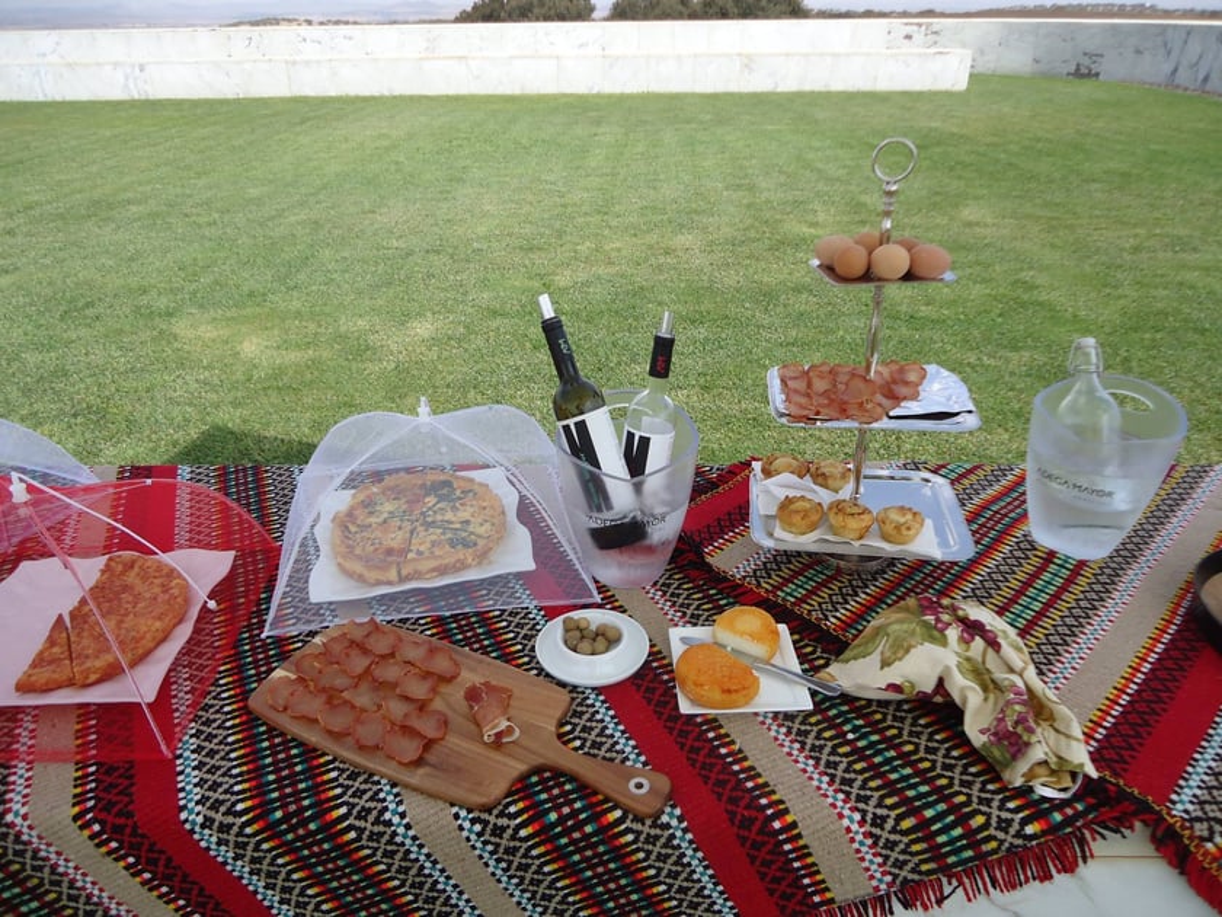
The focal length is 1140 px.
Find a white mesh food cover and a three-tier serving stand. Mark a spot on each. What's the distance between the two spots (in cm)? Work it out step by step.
White mesh food cover: at (416, 451), depth ≈ 144.5 cm
Three-tier serving stand: at (873, 350), depth ≈ 137.5 cm
Offset in the image plane ≈ 57.7 cm
Depth offset = 144.5 - 137.5 = 7.0 cm
Straight-line distance = √(offset in the image plane² + depth offset²) = √(57.7² + 7.0²) = 58.1 cm
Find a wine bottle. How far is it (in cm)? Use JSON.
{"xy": [591, 438], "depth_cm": 125.3}
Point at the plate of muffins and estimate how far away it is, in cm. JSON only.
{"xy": [859, 523], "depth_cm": 132.2}
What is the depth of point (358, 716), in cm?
115.3
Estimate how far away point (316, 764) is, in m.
1.134
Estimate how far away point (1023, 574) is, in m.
1.373
